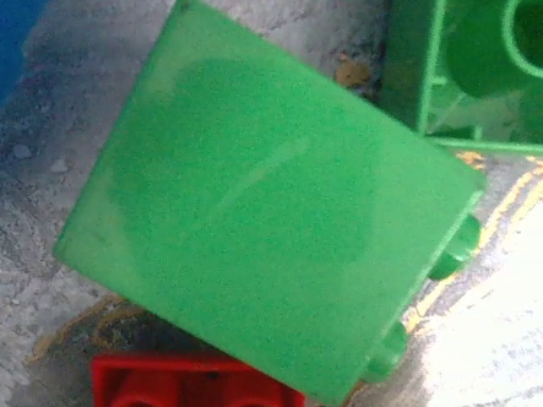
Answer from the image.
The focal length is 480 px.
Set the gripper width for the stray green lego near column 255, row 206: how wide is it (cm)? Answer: 4cm
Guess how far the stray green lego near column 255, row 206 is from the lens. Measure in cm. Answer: 5cm
